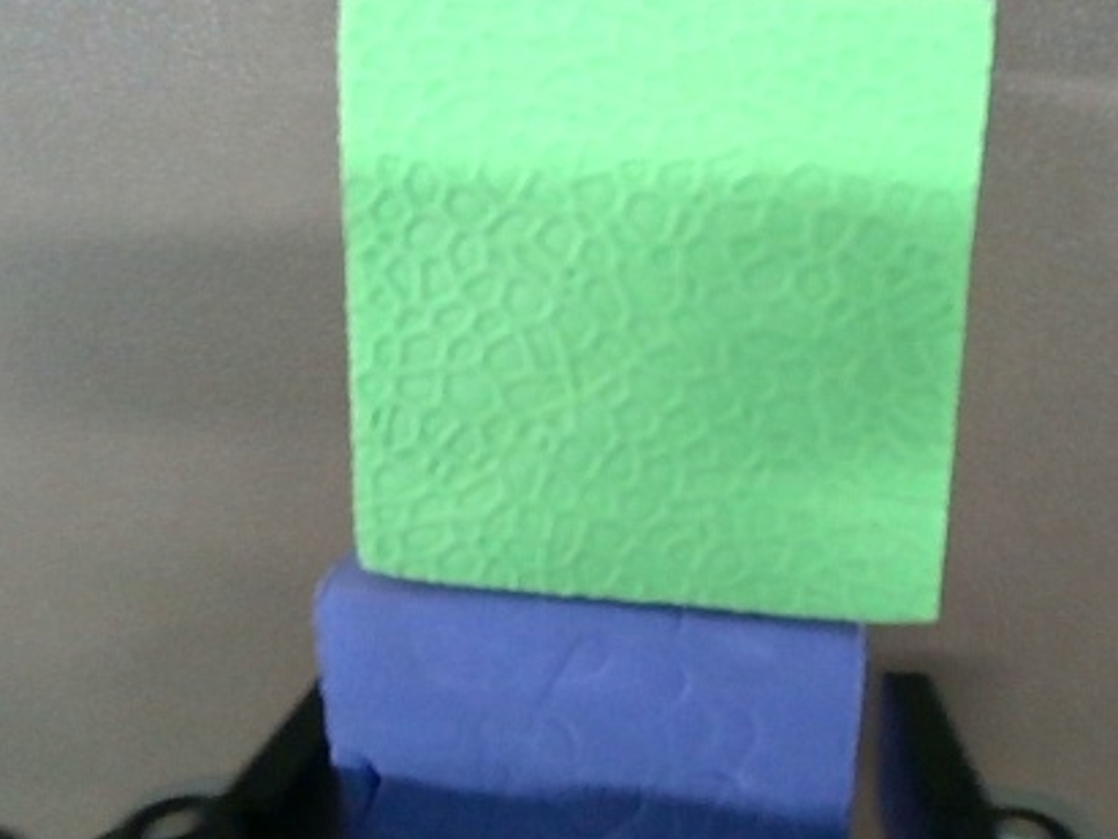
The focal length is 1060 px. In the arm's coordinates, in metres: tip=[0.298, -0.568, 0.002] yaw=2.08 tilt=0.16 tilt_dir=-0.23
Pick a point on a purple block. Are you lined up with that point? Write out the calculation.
Purple block: at (592, 769)
Where the gripper would land: (629, 740)
Offset right in the image: about 0.006 m, ignoring height (the point only appears left of the landing spot because of the viewpoint)
Offset up in the image: about 0.027 m, ignoring height (the point only appears below the landing spot because of the viewpoint)
Image right, in the arm's axes = (cos(yaw), sin(yaw)) = (cos(2.08), sin(2.08)) = (-0.487, 0.873)
Image up, in the arm's axes = (-sin(yaw), cos(yaw)) = (-0.873, -0.487)
Move = offset right * image right + offset up * image up = 0.006 * (-0.487, 0.873) + 0.027 * (-0.873, -0.487) = (-0.026, -0.008) m
Goal = tip + move = (0.298, -0.568) + (-0.026, -0.008) = (0.272, -0.576) m
Length of the move = sqrt((-0.026)^2 + (-0.008)^2) = 0.027 m
Lined up (within 0.02 m)? 0.027 >= 0.02, so no
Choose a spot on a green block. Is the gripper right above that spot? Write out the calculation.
Green block: at (663, 291)
Where the gripper would land: (629, 740)
Offset right in the image: about 0.014 m
Offset up in the image: about 0.079 m
Image right, in the arm's axes = (cos(yaw), sin(yaw)) = (cos(2.08), sin(2.08)) = (-0.487, 0.873)
Image up, in the arm's axes = (-sin(yaw), cos(yaw)) = (-0.873, -0.487)
Move = offset right * image right + offset up * image up = 0.014 * (-0.487, 0.873) + 0.079 * (-0.873, -0.487) = (-0.076, -0.026) m
Goal = tip + move = (0.298, -0.568) + (-0.076, -0.026) = (0.222, -0.594) m
Length of the move = sqrt((-0.076)^2 + (-0.026)^2) = 0.080 m
Lined up (within 0.02 m)? 0.080 >= 0.02, so no
